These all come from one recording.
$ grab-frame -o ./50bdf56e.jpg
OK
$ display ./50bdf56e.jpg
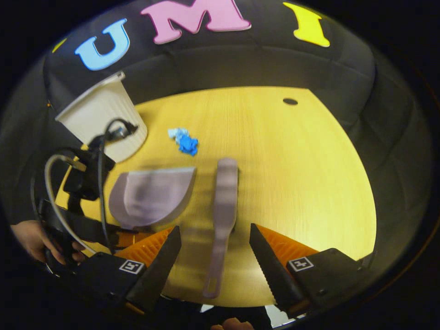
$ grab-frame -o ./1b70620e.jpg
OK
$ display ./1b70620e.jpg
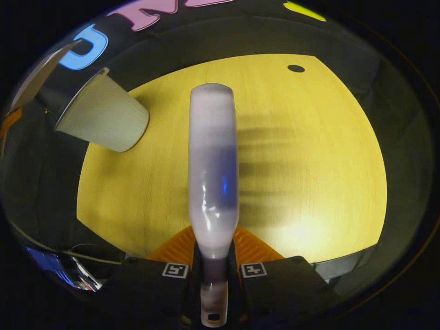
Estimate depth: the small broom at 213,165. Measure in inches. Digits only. 3.6
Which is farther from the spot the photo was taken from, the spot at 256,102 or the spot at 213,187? spot at 256,102
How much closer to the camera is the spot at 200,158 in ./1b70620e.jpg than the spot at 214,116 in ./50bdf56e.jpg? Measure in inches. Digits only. 13.2
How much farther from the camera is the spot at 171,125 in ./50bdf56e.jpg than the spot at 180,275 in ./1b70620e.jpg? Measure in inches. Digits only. 14.6
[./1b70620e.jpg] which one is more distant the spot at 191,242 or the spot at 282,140 spot at 282,140
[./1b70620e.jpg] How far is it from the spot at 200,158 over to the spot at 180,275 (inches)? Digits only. 3.2
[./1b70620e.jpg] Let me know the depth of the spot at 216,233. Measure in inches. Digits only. 3.5
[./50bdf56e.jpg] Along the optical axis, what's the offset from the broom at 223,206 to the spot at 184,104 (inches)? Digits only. 11.2
